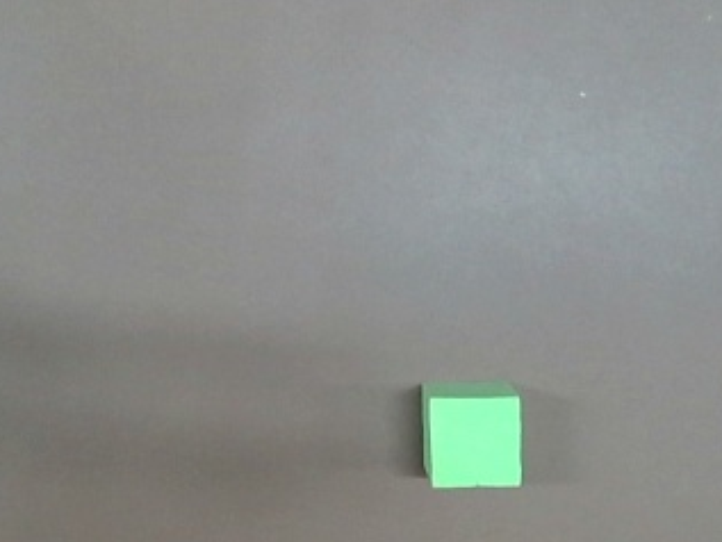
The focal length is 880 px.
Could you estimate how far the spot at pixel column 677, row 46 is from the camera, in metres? 0.606 metres
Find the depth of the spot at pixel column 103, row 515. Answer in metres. 0.638 metres
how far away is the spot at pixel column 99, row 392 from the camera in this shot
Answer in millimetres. 633 millimetres
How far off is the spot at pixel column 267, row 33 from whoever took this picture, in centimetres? 61.5 centimetres
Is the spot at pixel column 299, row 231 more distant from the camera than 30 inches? no
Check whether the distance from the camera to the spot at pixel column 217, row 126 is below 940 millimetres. yes
